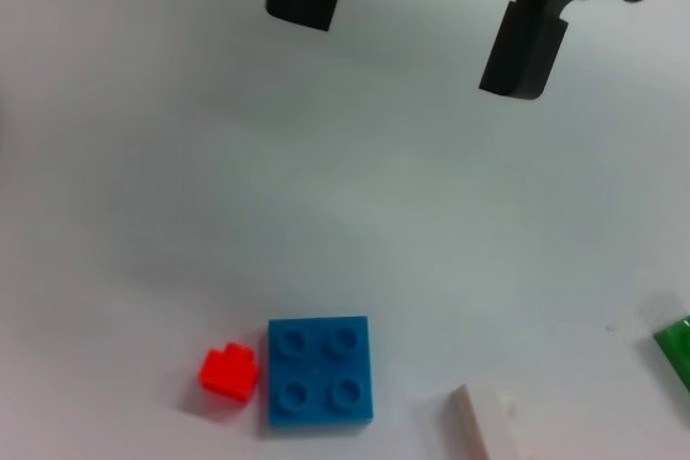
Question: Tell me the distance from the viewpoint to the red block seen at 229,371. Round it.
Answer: ~9 inches

